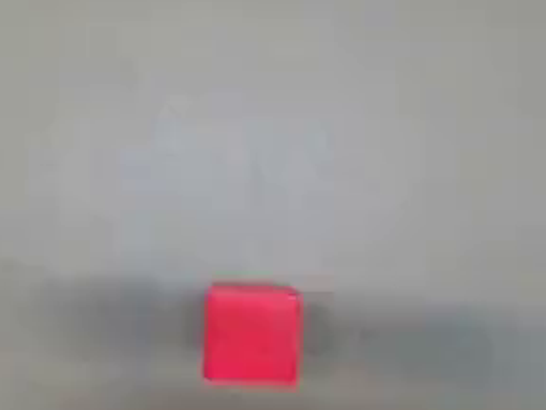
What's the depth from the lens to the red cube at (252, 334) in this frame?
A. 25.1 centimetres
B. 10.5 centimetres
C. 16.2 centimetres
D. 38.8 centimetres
D.
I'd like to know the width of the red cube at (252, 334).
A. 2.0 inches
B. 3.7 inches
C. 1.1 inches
A.
